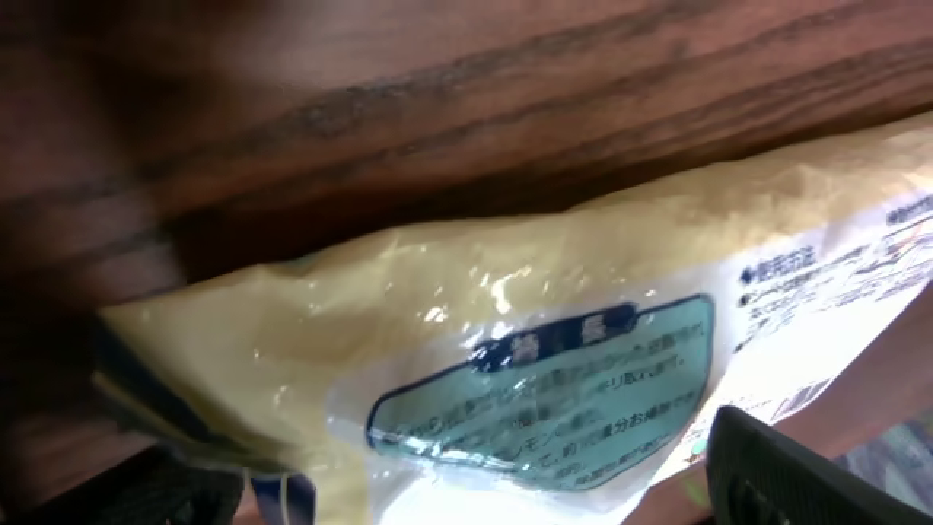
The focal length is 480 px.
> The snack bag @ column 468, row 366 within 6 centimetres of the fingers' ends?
yes
